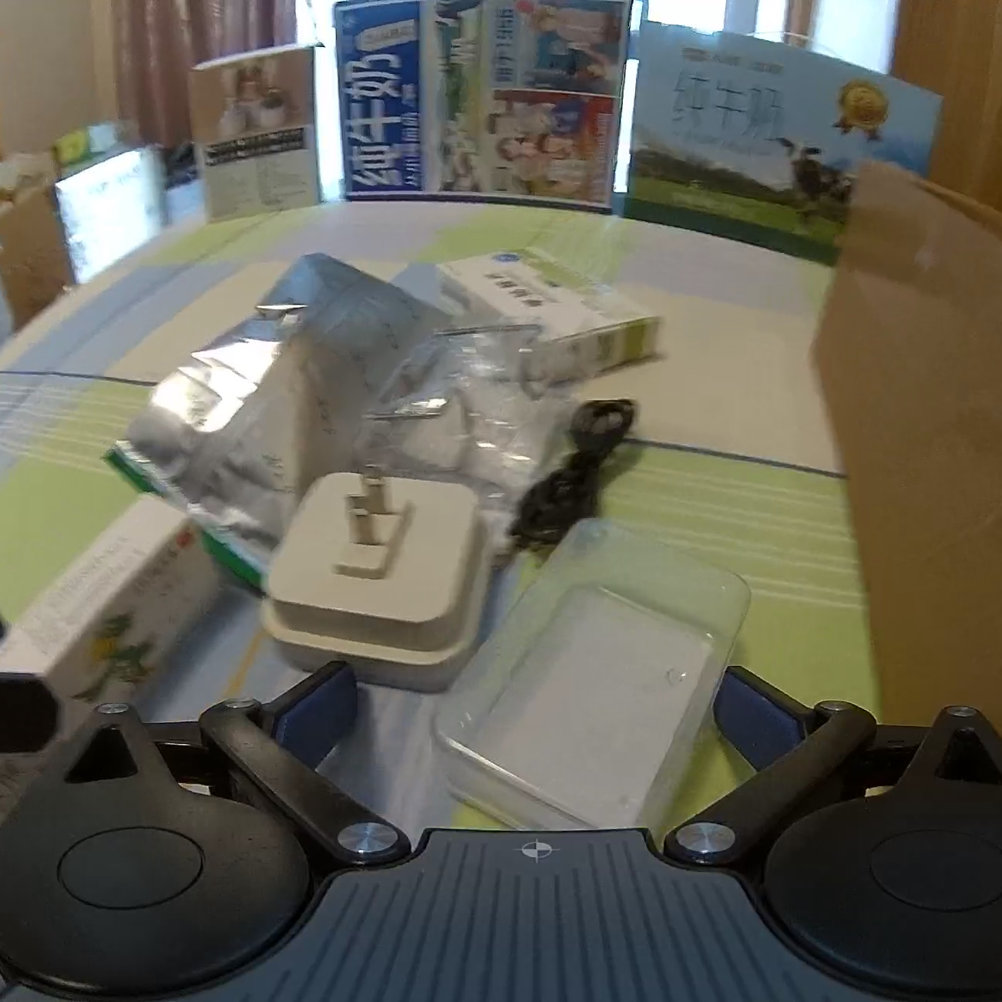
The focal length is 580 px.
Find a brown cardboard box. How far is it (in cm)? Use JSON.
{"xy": [989, 377], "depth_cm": 11.2}
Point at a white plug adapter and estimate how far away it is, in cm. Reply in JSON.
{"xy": [381, 569], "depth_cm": 14.9}
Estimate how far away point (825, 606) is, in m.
0.184
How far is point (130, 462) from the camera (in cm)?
16.4
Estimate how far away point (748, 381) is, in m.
0.283
